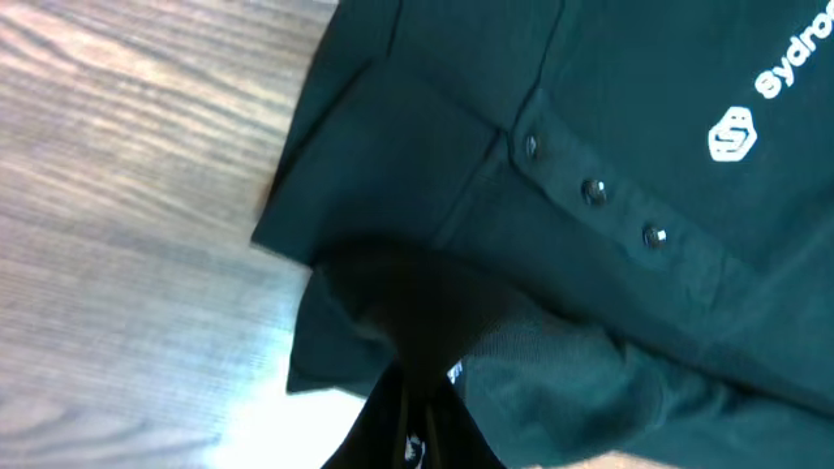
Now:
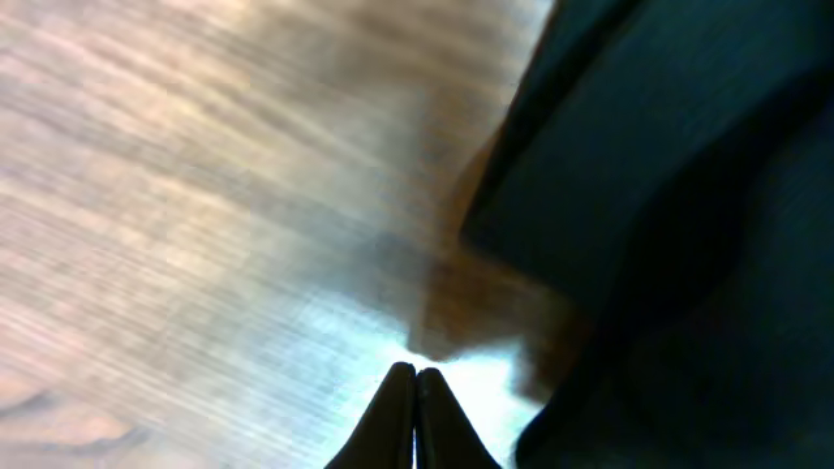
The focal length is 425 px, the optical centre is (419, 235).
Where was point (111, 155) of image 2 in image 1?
[52, 231]
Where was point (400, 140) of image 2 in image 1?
[238, 213]
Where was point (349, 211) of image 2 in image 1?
[213, 251]
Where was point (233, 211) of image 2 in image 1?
[141, 257]
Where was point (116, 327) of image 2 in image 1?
[56, 339]
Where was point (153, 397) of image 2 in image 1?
[86, 383]
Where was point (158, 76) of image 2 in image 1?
[86, 185]
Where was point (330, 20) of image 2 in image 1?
[192, 155]
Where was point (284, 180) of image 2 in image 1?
[173, 238]
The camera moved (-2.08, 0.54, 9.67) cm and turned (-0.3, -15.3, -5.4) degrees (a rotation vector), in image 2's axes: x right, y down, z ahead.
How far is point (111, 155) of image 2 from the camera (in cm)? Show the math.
In image 1: (52, 231)
Lens distortion: small
Corrected for the turn = (52, 231) rotated by (0.3, 15.3, 5.4) degrees = (218, 205)
Disparity in x = 218 - 111 = 107 px
Pixels from centre = 218 - 419 = -201 px
Depth = (focal length × move right - pixels from centre × move ahead) / disparity = (425 × (-2.08) - (-201) × 9.67) / 107 = (-884 - (-1943.67)) / 107 = 1059.67 / 107 = 9.9 cm
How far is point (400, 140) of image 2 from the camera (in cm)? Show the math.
In image 1: (238, 213)
Lens distortion: small
Corrected for the turn = (238, 213) rotated by (0.3, 15.3, 5.4) degrees = (364, 202)
Disparity in y = 202 - 140 = 62 px
Pixels from centre = 202 - 235 = -33 px
Depth = (focal length × move down - pixels from centre × move ahead) / disparity = (425 × 0.54 - (-33) × 9.67) / 62 = (229.5 - (-319.11)) / 62 = 548.61 / 62 = 8.8 cm
